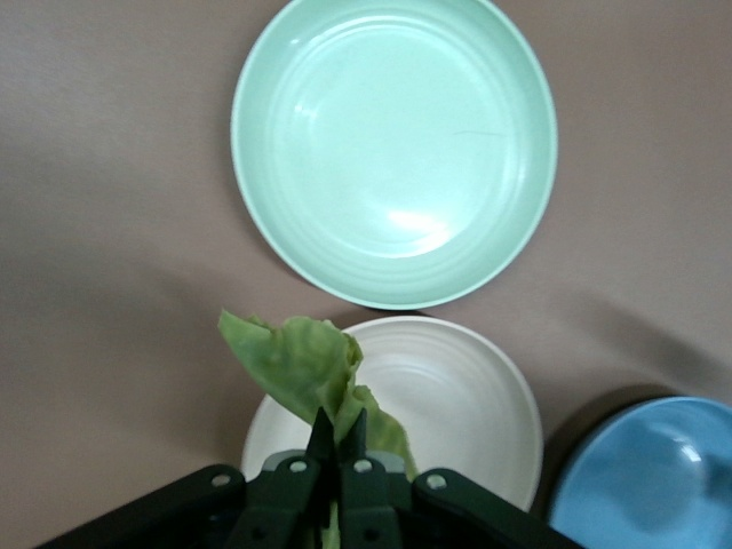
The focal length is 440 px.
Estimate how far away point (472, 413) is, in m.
0.30
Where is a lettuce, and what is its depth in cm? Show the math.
Location: (300, 360)
Edges: (238, 317), (406, 432)
Span in pixels = √((406 - 238)² + (432 - 317)²) = 204 px
Physical span ≈ 7.3 cm
Depth = focal length × physical span / span in pixels = 440 × 7.3 / 204 = 15.7 cm
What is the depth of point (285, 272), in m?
0.28
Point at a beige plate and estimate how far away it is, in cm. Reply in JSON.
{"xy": [458, 400], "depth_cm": 30.1}
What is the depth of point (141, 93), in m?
0.26
